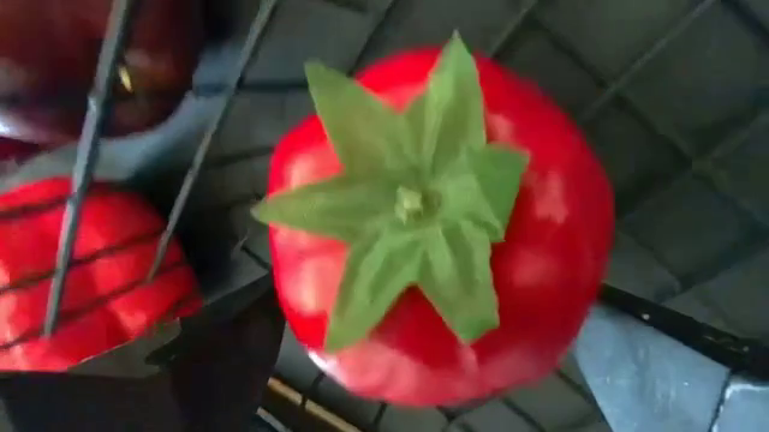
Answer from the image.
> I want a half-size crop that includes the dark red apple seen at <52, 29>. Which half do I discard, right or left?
right
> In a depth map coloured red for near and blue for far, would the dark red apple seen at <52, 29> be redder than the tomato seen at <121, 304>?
yes
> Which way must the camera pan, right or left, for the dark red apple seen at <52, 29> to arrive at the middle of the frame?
left
